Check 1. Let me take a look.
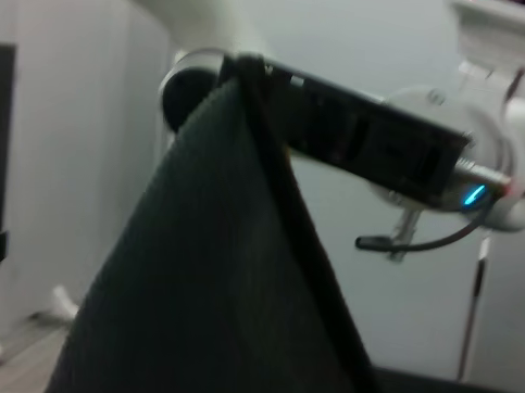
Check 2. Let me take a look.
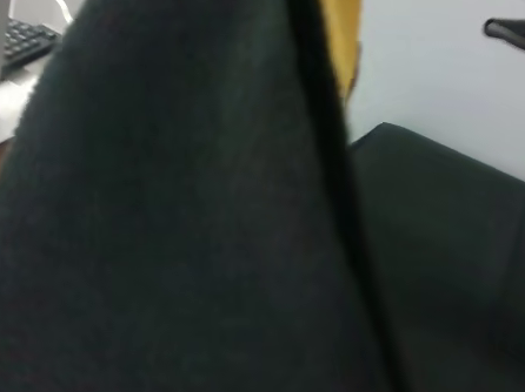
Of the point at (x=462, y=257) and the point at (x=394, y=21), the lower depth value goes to the point at (x=462, y=257).
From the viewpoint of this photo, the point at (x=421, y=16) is 67.7 cm away.
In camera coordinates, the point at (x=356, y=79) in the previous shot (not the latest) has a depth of 70.2 cm.
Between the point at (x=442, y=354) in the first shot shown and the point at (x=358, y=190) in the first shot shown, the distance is 20.4 cm.
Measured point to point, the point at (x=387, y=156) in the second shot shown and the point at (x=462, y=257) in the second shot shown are 13.2 cm apart.
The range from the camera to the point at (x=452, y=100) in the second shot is 69.4 cm.
